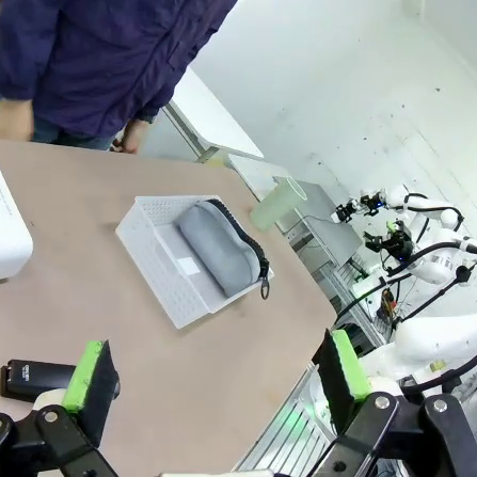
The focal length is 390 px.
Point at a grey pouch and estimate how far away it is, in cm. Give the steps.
Pixel: (232, 255)
Opposite edges: (207, 268), (250, 237)
Apparent span = sqrt((250 - 207)^2 + (268 - 237)^2) = 53 px
Actual span ≈ 10.1 cm
Distance = focal length * actual span / apparent span = 390 * 10.1 / 53 = 74.3 cm
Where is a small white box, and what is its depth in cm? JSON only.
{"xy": [186, 289], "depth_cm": 55.4}
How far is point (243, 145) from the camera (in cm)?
158.1
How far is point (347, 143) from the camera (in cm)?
308.8
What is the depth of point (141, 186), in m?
0.78
